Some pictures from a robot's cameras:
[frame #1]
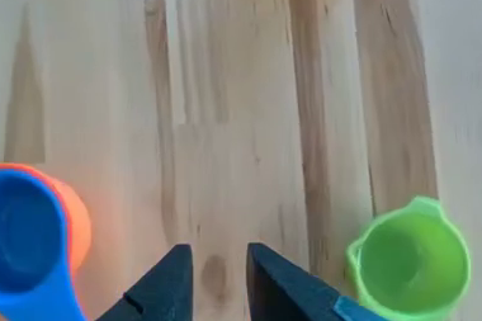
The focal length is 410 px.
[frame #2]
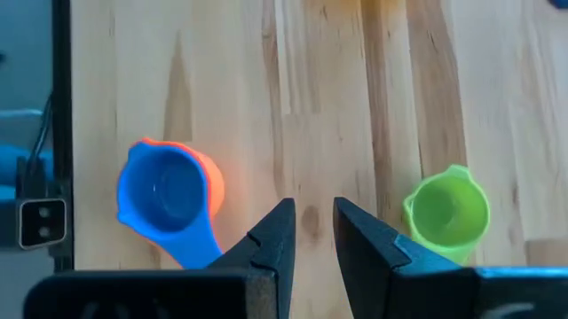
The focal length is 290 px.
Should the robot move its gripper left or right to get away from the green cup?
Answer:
Left
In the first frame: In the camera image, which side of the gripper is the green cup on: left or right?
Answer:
Right
